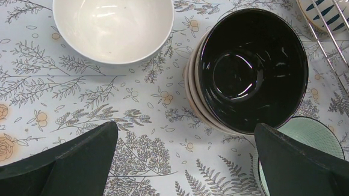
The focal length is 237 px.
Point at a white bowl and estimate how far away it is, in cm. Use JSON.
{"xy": [112, 9], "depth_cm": 27.8}
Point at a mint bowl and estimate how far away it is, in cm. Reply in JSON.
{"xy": [312, 137], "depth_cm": 28.7}
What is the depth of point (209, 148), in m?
0.299
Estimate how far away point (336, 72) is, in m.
0.359
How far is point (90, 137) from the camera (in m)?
0.113
